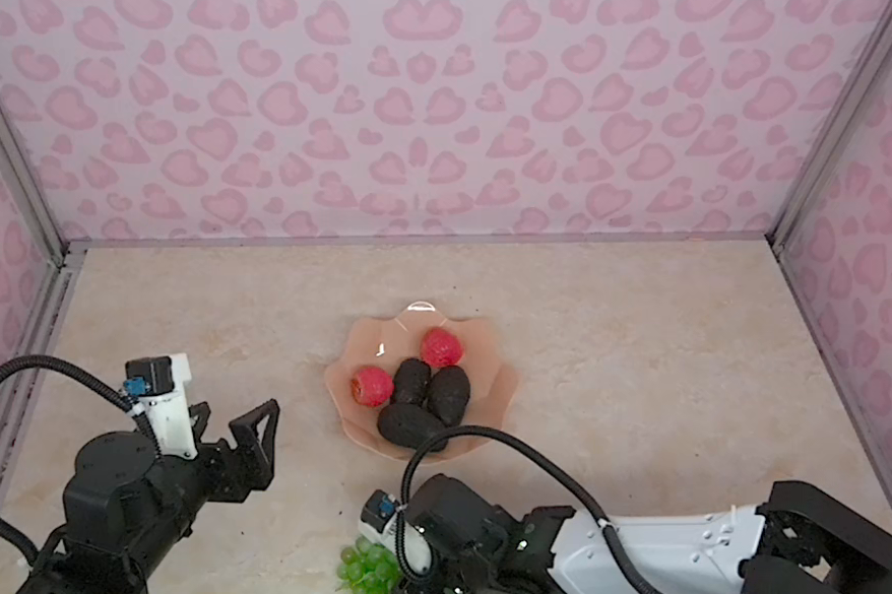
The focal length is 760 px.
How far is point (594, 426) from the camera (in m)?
1.02
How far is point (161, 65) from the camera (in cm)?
103.0
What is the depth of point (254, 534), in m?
0.92
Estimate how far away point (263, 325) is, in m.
1.13
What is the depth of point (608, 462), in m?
0.98
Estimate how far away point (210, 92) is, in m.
1.06
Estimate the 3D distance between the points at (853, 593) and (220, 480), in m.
0.48
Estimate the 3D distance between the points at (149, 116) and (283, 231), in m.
0.28
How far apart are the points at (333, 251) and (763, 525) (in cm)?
83.3
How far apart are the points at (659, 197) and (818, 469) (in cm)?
46.4
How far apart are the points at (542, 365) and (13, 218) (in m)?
0.83
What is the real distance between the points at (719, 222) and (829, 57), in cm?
30.8
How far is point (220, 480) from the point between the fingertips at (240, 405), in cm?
10.6
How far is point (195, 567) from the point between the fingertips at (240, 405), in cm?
26.1
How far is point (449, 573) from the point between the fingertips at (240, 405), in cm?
26.4
